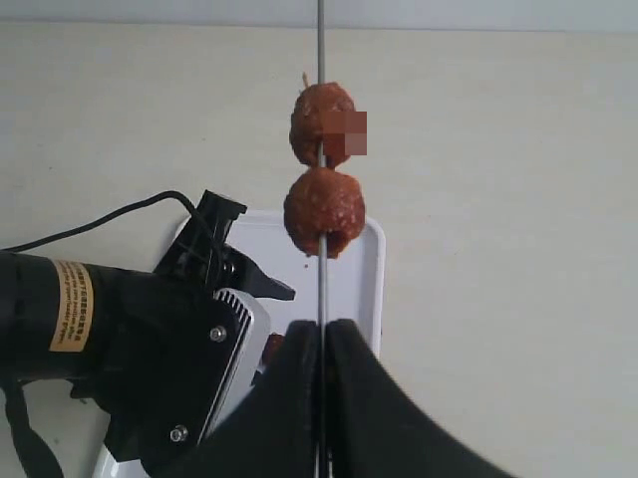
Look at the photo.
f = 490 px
how far is the spot at <442, 393> from the spot at <622, 205> in real life
A rough figure will do. ~23 cm
What's the spatial distance between the spot at <281, 56> and the spot at <457, 62>? A rough figure will do. ~21 cm
What depth does the camera see the spot at <622, 205> at? A rough figure will do. ~42 cm
Need the closer of the spot at <39, 422> and the spot at <457, 62> to the camera. the spot at <39, 422>
How far into the scene is the spot at <281, 56>, counting from the camera? A rough figure will do. ~61 cm
In this picture, how far from the camera is the spot at <492, 340>? A rough figure will do. ~37 cm
Report the depth value at the spot at <442, 393>. A rough figure will do. ~35 cm
